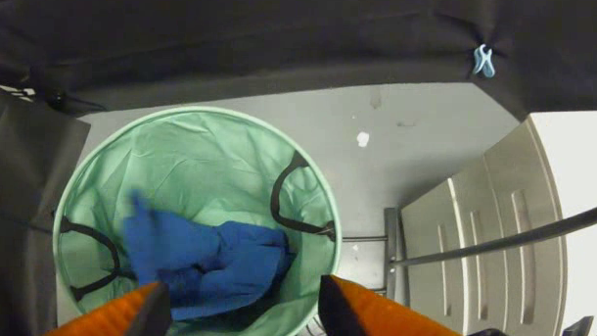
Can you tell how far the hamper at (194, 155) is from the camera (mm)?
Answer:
Roughly 539 mm
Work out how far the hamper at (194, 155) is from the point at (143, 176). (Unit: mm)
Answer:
Roughly 102 mm
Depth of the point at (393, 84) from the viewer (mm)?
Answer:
Roughly 1047 mm
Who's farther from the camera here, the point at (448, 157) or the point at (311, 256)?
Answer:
The point at (448, 157)
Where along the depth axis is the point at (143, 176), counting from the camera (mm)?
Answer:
Roughly 501 mm
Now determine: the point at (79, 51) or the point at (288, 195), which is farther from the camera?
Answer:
The point at (79, 51)
